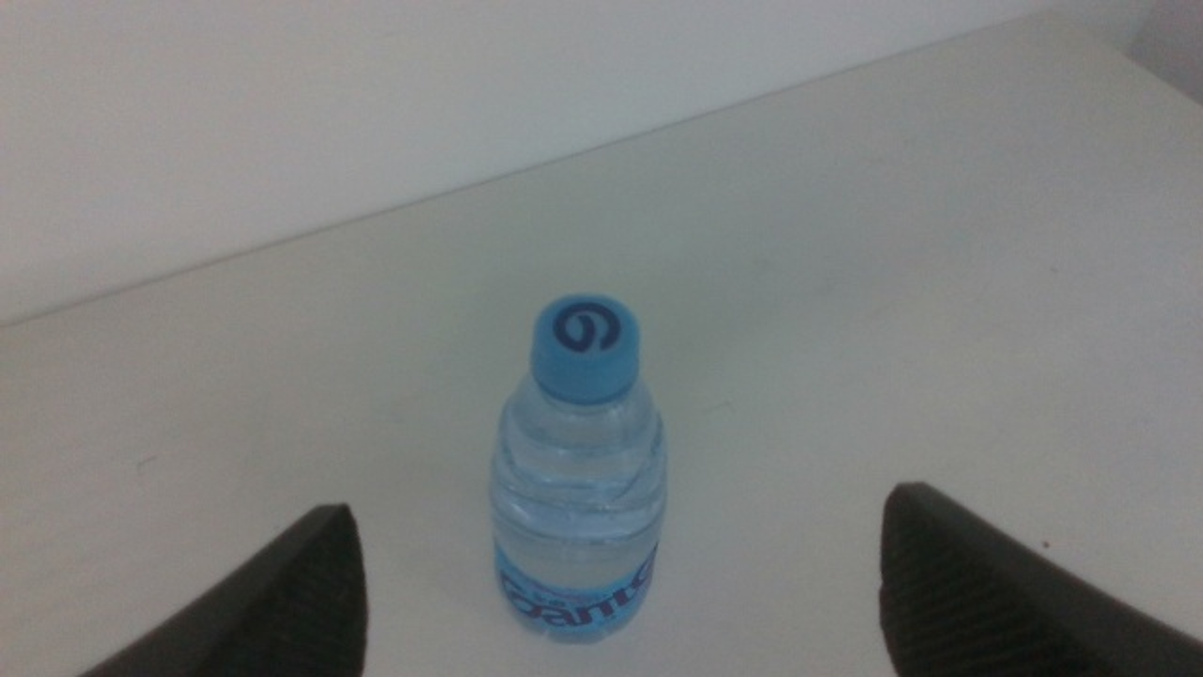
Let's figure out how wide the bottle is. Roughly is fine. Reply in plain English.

It's about 6 centimeters across.

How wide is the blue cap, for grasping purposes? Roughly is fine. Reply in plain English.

Roughly 3 centimeters.

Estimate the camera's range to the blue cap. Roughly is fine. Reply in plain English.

It's 26 centimeters away.

